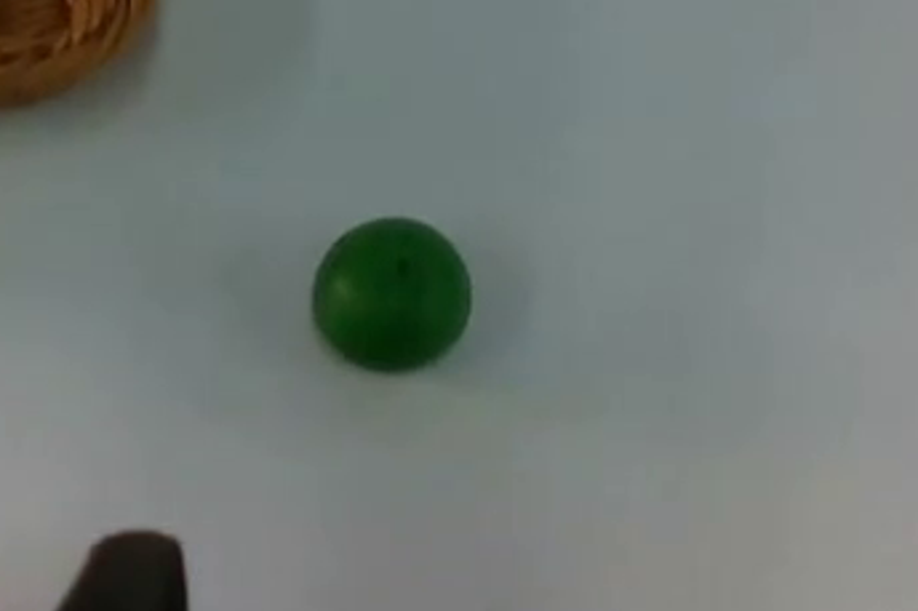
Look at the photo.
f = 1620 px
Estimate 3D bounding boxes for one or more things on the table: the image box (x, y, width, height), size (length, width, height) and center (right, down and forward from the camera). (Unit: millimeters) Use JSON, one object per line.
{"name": "green ball", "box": [312, 219, 160, 155], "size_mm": [41, 39, 36], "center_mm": [-20, 2, 459]}

